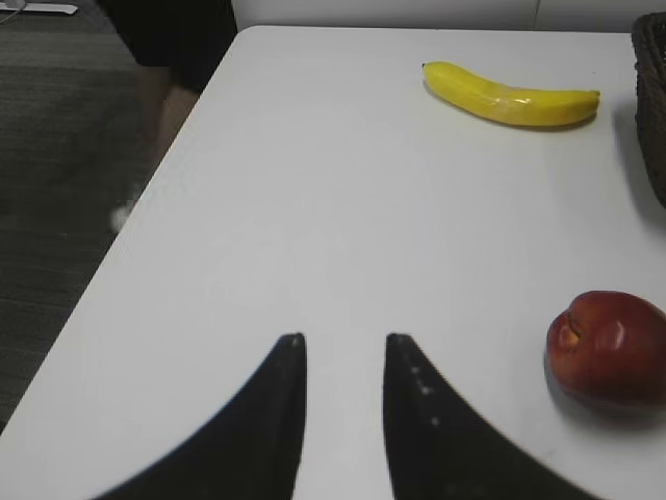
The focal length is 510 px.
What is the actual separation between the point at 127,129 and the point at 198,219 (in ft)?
4.823

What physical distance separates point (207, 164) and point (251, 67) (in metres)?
0.162

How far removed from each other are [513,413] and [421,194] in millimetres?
189

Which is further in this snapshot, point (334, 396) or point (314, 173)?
point (314, 173)

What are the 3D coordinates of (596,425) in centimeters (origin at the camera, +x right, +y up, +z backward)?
(15.6, -11.4, -30.6)

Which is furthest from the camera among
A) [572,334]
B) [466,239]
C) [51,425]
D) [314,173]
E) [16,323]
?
[16,323]

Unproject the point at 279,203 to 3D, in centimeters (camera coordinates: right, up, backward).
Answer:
(-4.7, 2.6, -44.6)

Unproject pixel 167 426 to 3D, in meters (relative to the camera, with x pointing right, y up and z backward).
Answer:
(-0.108, -0.126, -0.335)

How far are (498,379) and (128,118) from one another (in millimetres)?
1742

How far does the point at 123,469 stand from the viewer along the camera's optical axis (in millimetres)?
322

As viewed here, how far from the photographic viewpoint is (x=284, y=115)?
525mm

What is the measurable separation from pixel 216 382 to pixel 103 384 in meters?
0.081

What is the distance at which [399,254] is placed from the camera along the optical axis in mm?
397

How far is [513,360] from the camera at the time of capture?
0.336m

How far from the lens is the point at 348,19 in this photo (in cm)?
62.6

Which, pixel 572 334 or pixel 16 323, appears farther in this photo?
pixel 16 323

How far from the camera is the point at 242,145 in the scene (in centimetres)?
50.1

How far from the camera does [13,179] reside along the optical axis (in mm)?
1632

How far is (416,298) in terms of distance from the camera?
0.371 meters

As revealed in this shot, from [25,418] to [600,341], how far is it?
36.5 cm

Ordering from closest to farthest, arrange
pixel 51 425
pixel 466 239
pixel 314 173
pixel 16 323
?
pixel 51 425 → pixel 466 239 → pixel 314 173 → pixel 16 323

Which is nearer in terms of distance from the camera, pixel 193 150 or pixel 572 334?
pixel 572 334

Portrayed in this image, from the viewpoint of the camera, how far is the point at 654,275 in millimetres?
368
